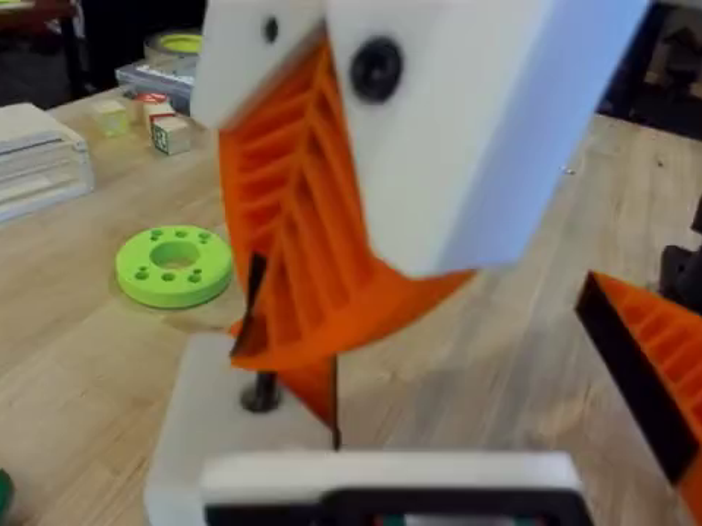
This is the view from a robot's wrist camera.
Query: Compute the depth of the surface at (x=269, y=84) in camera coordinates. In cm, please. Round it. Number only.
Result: 13
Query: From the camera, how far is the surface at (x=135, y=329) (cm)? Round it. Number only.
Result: 37
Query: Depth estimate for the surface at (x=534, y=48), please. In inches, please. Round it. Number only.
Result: 3
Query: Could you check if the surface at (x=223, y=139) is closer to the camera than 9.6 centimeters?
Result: No
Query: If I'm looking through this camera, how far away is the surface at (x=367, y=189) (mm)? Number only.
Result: 101
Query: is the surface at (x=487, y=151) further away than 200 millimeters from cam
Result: No
